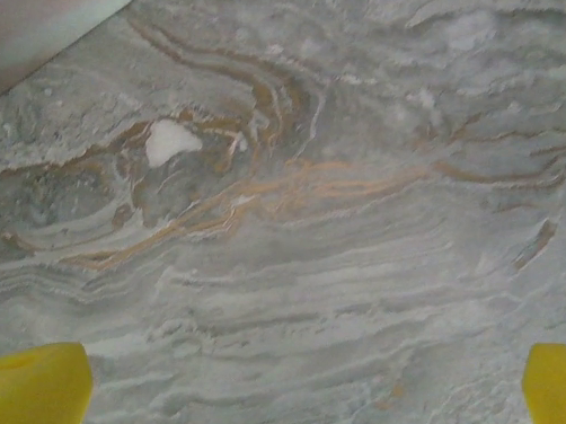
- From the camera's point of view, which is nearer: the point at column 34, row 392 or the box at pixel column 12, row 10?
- The point at column 34, row 392.
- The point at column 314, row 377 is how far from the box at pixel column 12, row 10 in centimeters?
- 17 centimeters.
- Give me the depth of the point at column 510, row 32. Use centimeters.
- 18 centimeters.
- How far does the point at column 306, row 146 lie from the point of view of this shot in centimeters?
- 17 centimeters.
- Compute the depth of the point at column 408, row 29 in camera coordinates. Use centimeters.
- 18 centimeters.
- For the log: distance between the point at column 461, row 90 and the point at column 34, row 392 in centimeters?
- 17 centimeters.
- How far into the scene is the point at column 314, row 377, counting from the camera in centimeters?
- 16 centimeters.
